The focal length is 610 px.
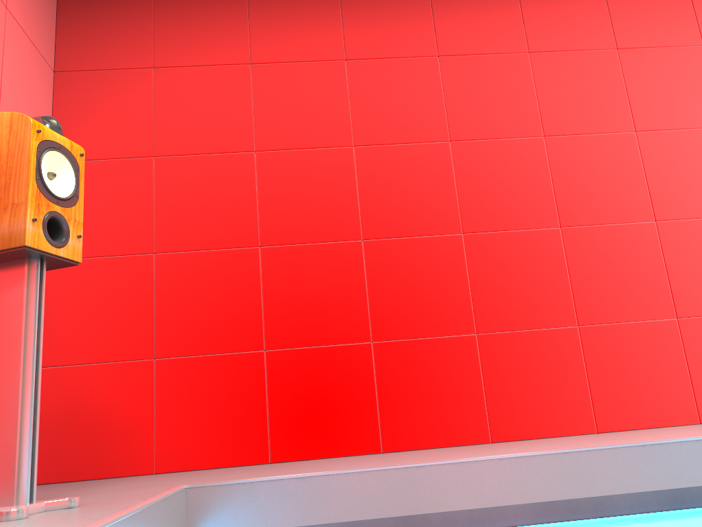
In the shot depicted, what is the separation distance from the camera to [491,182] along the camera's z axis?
309 cm

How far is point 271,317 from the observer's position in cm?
285

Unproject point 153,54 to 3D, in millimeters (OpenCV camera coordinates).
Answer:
(-1031, -1088, 3169)

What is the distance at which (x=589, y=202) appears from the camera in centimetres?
310

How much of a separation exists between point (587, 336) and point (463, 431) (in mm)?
764

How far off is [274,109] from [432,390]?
161cm

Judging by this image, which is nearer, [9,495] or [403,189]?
[9,495]

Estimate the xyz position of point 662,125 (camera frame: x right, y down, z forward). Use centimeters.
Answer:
(166, -74, 324)

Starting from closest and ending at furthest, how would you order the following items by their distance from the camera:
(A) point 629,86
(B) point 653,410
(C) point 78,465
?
(C) point 78,465 < (B) point 653,410 < (A) point 629,86

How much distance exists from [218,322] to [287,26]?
1.62m

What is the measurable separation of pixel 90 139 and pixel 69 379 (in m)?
1.18

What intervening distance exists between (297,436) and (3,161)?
1671 mm

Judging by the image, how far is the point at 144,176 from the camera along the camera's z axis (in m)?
2.99

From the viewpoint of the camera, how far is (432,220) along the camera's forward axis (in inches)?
119

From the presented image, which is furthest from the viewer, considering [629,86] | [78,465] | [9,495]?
[629,86]

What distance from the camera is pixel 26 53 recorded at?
279 centimetres

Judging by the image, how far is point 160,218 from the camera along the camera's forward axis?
9.65ft

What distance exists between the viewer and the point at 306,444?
2.71 metres

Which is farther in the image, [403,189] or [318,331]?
[403,189]

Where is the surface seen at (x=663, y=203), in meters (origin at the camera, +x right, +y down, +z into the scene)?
(1.61, -0.31, 3.12)

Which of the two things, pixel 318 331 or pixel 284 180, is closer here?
pixel 318 331

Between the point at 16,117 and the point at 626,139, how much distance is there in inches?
112

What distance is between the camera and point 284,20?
10.7ft
